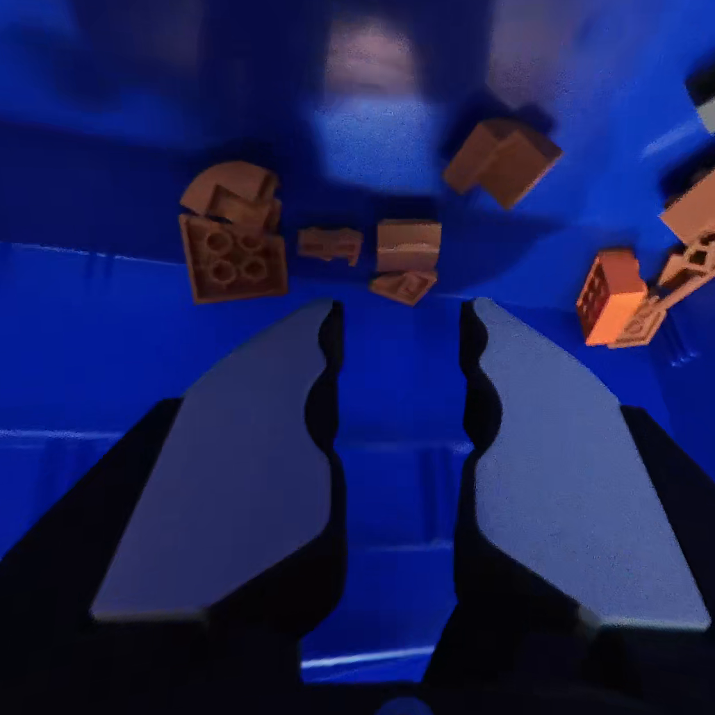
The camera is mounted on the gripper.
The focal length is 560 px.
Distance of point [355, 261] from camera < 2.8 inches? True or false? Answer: False
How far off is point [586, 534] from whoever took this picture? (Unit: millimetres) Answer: ~71 millimetres
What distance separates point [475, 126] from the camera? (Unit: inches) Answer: ~4.6 inches
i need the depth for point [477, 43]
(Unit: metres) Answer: ~0.099 metres
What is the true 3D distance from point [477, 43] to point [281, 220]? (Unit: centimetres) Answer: ~6.4 centimetres
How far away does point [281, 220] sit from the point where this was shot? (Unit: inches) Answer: ~5.6 inches
